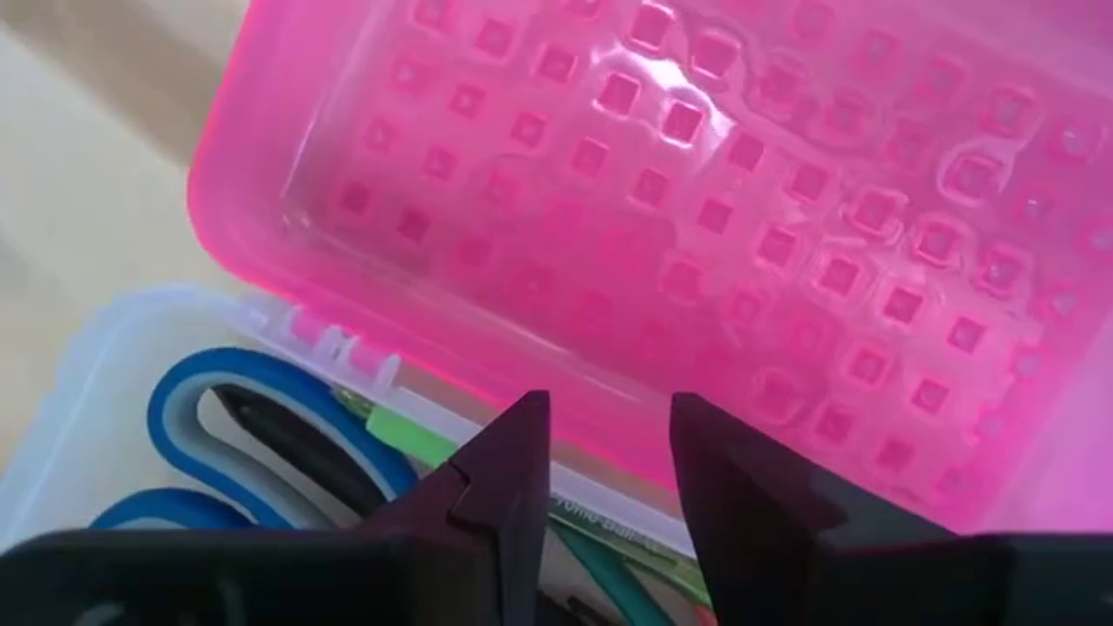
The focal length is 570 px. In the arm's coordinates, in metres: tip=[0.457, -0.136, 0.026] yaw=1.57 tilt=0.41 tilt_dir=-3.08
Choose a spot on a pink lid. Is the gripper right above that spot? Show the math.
Pink lid: at (698, 207)
Spot straight below the gripper: (603, 397)
Error right in the image ≈ 0.024 m
Error up in the image ≈ 0.048 m
Image right, in the arm's axes = (cos(yaw), sin(yaw)) = (cos(1.57), sin(1.57)) = (0.001, 1.000)
Image up, in the arm's axes = (-sin(yaw), cos(yaw)) = (-1.000, 0.001)
Move = error right * image right + error up * image up = 0.024 * (0.001, 1.000) + 0.048 * (-1.000, 0.001) = (-0.048, 0.024) m
Target = tip + move = (0.457, -0.136) + (-0.048, 0.024) = (0.409, -0.112) m
Distance to move = sqrt((-0.048)^2 + 0.024^2) = 0.054 m
Lined up (within 0.02 m)? 0.054 >= 0.02, so no
